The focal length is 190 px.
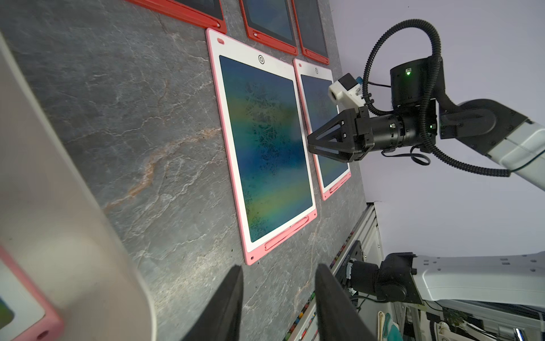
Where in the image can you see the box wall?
[44,177]

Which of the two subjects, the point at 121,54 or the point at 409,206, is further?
the point at 409,206

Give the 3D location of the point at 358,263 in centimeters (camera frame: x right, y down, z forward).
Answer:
(19.6, 20.6, 44.5)

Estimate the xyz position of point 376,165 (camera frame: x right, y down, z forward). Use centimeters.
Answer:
(36.2, -1.0, 68.3)

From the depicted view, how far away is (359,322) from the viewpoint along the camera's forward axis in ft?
0.201

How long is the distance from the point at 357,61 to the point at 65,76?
70.7 centimetres

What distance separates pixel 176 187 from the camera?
0.630 feet

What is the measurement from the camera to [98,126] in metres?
0.152

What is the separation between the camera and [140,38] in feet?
0.592

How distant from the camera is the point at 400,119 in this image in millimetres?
294

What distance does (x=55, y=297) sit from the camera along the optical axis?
0.127m

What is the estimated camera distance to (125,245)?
157 mm

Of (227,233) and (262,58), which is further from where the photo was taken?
(262,58)

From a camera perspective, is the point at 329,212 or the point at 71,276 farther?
the point at 329,212

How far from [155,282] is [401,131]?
0.358 m

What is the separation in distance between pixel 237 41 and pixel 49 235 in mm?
274

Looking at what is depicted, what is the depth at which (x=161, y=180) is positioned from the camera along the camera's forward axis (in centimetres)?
18.2

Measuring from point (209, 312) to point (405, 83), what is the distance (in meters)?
0.349
